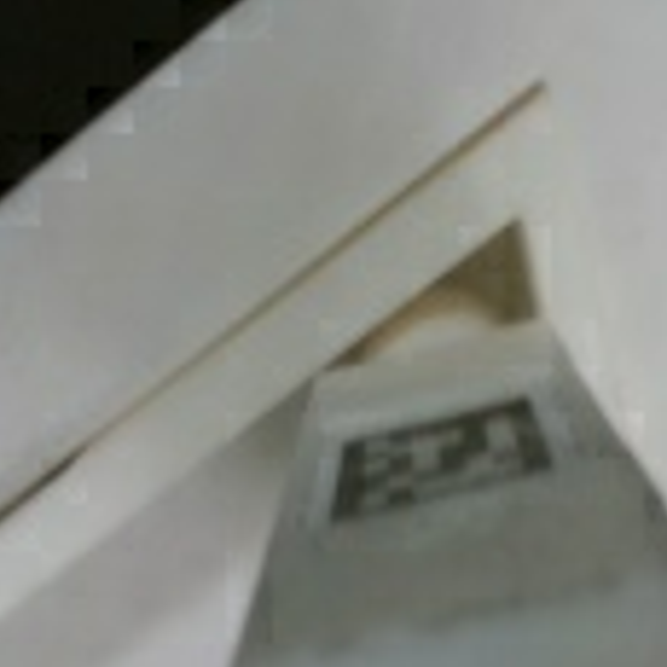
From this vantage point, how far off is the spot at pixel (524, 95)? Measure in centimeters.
Its depth is about 11.3 centimeters.
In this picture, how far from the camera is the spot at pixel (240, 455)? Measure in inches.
Roughly 5.8 inches from the viewpoint.
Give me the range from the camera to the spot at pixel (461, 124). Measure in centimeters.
That's 11.4 centimeters.
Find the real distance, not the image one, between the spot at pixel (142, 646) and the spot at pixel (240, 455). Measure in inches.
About 1.0 inches apart.
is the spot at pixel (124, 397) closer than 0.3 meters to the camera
yes
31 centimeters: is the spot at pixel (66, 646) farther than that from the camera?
no
